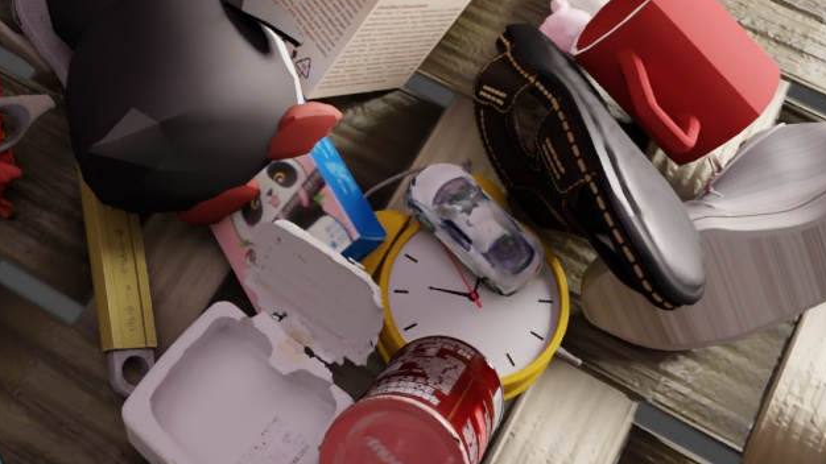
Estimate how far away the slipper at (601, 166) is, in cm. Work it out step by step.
Edges: (496, 42), (695, 303)
Actual size across the view ≈ 18.7 cm
Size in pixels = √((695 − 496)² + (303 − 42)²) = 328 px
Focal length ≈ 1210 px
Depth = focal length × actual size ÷ size in pixels = 1210 × 18.7 ÷ 328 = 69.0 cm
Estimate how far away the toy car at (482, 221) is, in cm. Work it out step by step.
Edges: (418, 171), (531, 281)
Actual size across the view ≈ 8.9 cm
Size in pixels = √((531 − 418)² + (281 − 171)²) = 158 px
Depth = focal length × actual size ÷ size in pixels = 1210 × 8.9 ÷ 158 = 68.2 cm
